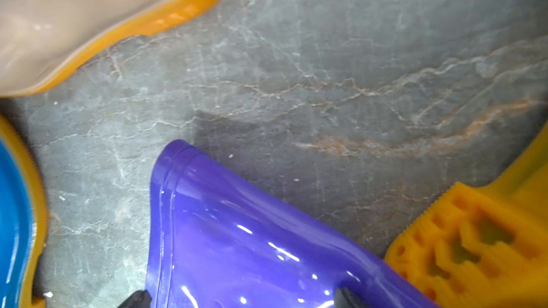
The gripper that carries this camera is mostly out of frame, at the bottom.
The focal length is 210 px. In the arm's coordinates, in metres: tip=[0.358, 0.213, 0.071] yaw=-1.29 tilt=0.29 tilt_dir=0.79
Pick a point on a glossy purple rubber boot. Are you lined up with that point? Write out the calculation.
Glossy purple rubber boot: at (250, 266)
Where the gripper would land: (251, 262)
Error right in the picture ≈ -0.001 m
Error up in the picture ≈ -0.002 m
Picture right, in the arm's axes = (cos(yaw), sin(yaw)) = (cos(-1.29), sin(-1.29)) = (0.277, -0.961)
Picture up, in the arm's axes = (-sin(yaw), cos(yaw)) = (0.961, 0.277)
Move = error right × picture right + error up × picture up = -0.001 × (0.277, -0.961) + (-0.002) × (0.961, 0.277) = (-0.002, 0.000) m
Target = tip + move = (0.358, 0.213) + (-0.002, 0.000) = (0.356, 0.213) m
Length of the move = √((-0.002)² + 0.000²) = 0.002 m
Lined up (within 0.02 m)? 0.002 < 0.02, so yes
